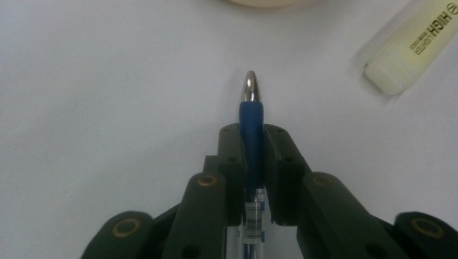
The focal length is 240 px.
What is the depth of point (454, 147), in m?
0.13
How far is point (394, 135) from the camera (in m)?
0.13
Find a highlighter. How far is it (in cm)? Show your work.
Location: (396, 66)
Opposite edges: (401, 28), (433, 59)
Apparent size = sqrt((433 - 401)^2 + (59 - 28)^2) = 45 px
Actual size ≈ 2.4 cm
Depth = focal length * actual size / apparent size = 240 * 2.4 / 45 = 12.8 cm
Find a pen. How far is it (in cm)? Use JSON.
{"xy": [250, 110], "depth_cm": 9.3}
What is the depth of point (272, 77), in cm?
12.6
